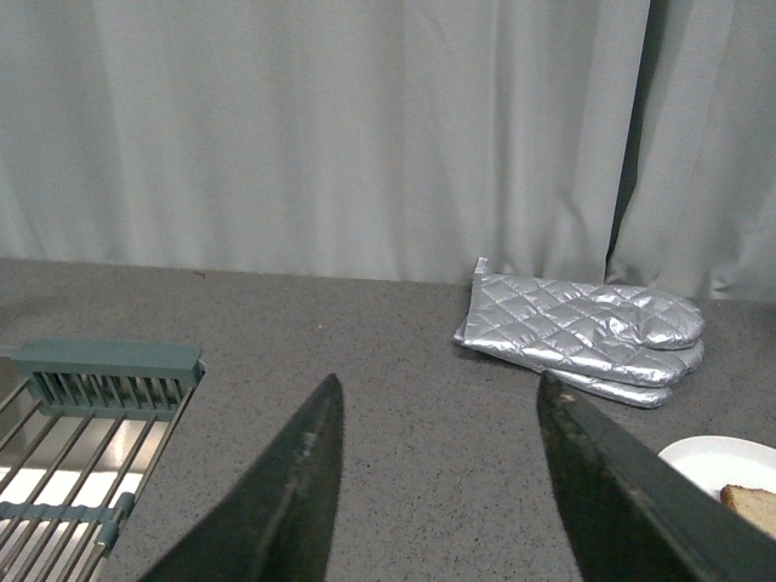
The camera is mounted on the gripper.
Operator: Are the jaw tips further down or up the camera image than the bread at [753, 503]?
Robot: up
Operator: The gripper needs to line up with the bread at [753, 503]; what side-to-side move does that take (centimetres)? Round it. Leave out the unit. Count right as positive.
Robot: 27
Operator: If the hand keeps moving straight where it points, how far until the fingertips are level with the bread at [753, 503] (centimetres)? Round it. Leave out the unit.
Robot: 16
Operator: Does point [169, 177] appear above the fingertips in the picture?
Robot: yes
